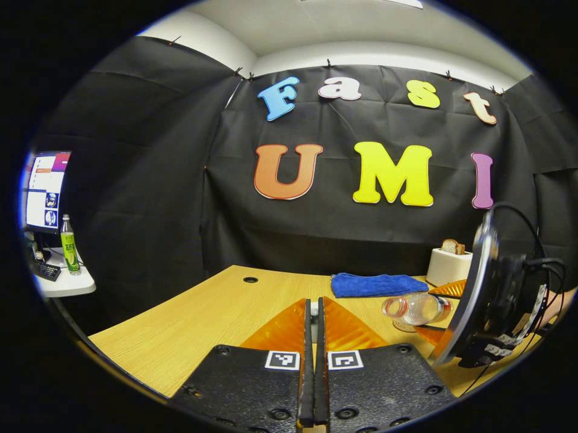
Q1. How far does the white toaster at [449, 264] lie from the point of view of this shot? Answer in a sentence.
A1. It's 43.0cm away.

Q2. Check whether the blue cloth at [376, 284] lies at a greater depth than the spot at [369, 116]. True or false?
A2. False

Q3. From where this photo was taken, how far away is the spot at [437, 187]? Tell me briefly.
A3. Somewhere near 57.3cm.

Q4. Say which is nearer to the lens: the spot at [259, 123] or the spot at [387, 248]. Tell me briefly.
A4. The spot at [387, 248].

